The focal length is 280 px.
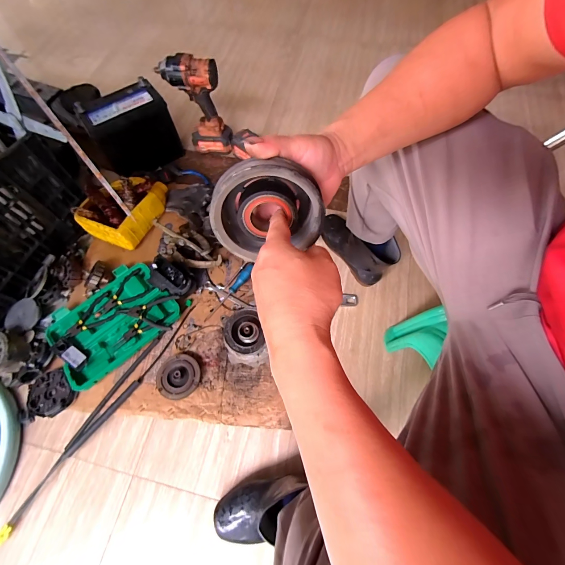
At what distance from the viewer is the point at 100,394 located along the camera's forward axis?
68.4cm

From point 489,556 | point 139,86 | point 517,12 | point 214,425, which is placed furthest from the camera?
point 139,86

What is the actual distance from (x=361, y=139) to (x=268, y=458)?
25.72 inches

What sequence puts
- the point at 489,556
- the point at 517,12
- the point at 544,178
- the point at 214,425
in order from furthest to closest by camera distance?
the point at 214,425, the point at 544,178, the point at 517,12, the point at 489,556

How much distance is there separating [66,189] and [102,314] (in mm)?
374

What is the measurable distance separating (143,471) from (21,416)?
1.099 feet

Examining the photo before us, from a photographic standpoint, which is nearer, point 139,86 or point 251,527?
point 251,527

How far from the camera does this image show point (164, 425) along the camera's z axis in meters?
0.672

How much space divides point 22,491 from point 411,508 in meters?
0.882

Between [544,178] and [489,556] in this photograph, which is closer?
[489,556]

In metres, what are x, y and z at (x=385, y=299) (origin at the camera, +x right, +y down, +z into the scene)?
(0.282, 0.046, 0.770)

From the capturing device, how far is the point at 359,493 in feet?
0.474

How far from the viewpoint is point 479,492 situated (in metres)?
0.227

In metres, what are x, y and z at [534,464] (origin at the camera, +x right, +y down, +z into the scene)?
(0.223, 0.162, 0.249)

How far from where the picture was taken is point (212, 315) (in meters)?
0.760

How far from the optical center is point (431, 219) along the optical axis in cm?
39.6

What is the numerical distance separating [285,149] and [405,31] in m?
1.680

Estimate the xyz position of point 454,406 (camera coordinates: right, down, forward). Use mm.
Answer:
(183, 131, 298)

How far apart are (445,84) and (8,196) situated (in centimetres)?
93.7

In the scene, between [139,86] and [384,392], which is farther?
[139,86]

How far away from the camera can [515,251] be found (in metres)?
0.343

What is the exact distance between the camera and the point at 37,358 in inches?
27.45

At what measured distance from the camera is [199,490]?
61.6cm
